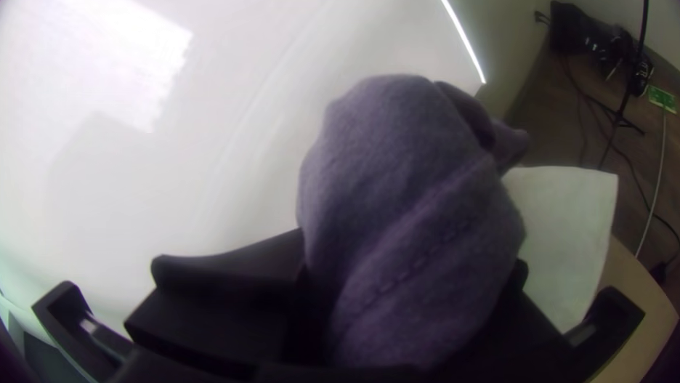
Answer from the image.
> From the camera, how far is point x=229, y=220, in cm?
55 cm.
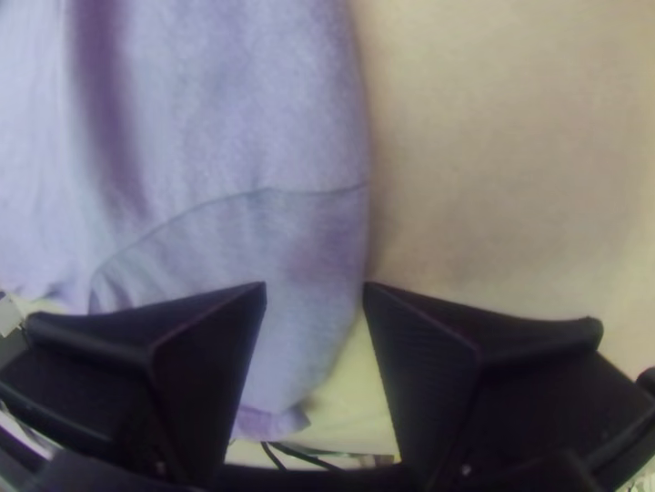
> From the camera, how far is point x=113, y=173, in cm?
11 cm.
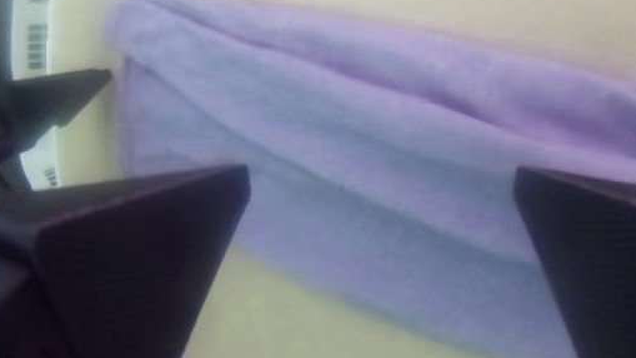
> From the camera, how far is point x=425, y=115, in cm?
15 cm.
